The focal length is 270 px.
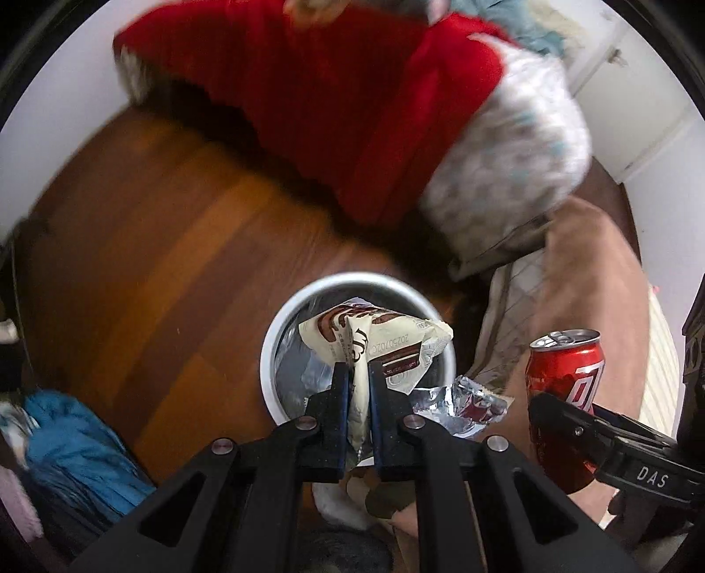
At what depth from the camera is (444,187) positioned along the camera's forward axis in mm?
432

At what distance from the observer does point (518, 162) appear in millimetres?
318

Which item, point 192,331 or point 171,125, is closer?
point 192,331

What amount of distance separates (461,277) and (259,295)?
0.486m

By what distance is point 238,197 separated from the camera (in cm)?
64.4

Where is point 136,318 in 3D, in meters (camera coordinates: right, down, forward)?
(-0.538, 0.051, 0.506)

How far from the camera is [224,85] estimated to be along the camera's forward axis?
18.31 inches

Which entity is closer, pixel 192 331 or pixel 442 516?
pixel 442 516

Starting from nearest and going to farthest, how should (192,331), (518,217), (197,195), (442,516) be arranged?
(442,516), (518,217), (192,331), (197,195)

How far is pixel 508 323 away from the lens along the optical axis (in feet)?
1.369

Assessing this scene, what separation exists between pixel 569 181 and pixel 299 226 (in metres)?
0.590

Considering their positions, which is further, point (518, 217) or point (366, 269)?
point (366, 269)

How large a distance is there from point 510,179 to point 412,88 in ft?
0.667

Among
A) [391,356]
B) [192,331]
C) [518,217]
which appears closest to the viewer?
[391,356]

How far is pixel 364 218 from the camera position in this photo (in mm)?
589

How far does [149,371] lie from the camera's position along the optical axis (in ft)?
1.578

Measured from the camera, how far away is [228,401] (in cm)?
50.5

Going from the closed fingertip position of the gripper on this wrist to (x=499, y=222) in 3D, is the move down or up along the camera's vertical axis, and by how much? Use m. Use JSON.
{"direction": "up", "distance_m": 0.162}

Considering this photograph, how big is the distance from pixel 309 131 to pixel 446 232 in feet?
1.145

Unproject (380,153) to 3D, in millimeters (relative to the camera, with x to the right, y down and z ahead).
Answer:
(45, -251, 421)

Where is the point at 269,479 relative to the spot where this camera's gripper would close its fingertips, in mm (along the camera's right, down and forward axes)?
(-21, 10, -77)

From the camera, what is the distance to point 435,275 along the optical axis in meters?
0.681

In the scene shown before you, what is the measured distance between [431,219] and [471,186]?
12.5cm

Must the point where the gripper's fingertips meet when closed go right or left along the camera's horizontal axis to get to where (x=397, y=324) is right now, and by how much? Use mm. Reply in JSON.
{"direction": "right", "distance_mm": 21}

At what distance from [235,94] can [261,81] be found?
13.2cm

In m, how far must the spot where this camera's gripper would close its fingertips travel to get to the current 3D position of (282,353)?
0.207

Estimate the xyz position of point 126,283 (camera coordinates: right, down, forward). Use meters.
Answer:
(-0.600, -0.039, 0.521)
